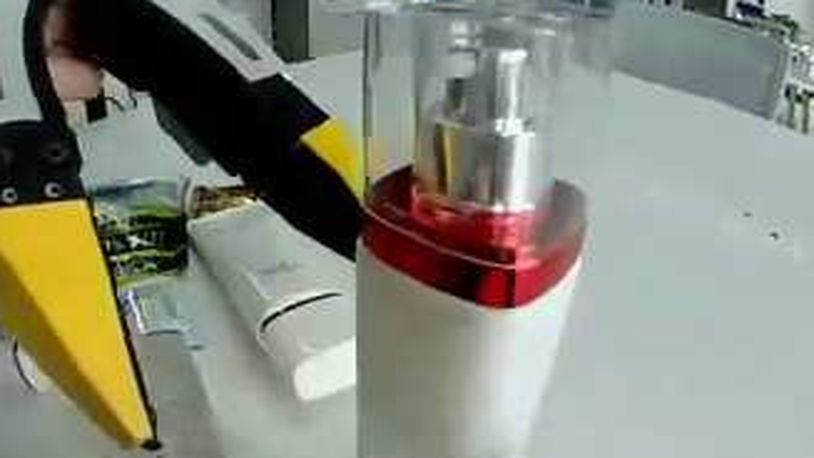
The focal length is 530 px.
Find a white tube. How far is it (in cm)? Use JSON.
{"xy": [297, 317], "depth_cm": 22.2}
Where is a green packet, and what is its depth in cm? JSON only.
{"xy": [143, 237], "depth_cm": 33.3}
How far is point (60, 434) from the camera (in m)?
0.194
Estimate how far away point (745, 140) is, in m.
0.569
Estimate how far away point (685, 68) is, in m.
0.908
